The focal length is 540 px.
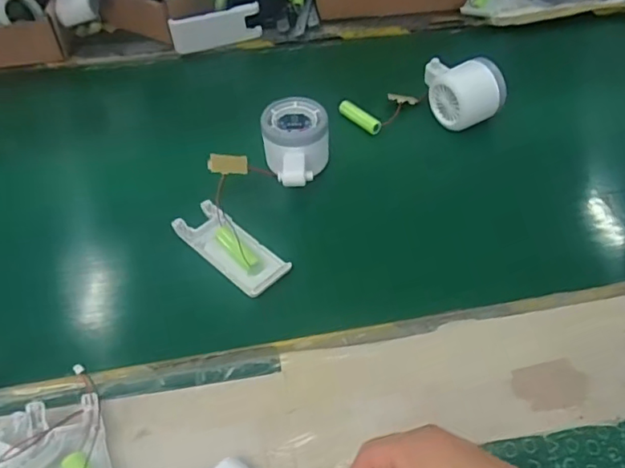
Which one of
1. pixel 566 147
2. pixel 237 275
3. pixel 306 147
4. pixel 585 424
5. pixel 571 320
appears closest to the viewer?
pixel 585 424

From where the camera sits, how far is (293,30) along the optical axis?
26.27 inches

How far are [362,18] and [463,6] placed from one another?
131 millimetres

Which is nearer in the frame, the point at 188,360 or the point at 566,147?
the point at 188,360

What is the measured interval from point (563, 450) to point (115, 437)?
268 mm

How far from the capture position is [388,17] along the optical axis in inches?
27.01

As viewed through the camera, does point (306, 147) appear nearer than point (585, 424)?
No

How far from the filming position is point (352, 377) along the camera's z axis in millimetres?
352

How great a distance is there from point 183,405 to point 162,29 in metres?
0.47

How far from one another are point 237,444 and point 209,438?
18 mm

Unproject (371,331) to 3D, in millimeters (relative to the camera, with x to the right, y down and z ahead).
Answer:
(42, 69, 383)

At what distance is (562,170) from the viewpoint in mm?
1598

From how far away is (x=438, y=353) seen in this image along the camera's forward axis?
1.185 ft

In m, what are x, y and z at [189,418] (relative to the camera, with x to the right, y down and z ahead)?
(-0.076, 0.115, 0.343)

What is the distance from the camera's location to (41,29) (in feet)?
2.03

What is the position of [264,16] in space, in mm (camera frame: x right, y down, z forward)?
(-59, -271, 681)

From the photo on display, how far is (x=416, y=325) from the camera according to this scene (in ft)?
1.26

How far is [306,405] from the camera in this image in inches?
13.50

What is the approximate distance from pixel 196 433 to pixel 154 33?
0.50 metres

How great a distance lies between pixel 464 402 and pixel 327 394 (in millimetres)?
87

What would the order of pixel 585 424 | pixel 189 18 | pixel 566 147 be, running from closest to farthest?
pixel 585 424, pixel 189 18, pixel 566 147

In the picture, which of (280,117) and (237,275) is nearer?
(237,275)

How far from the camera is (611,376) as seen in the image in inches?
13.51
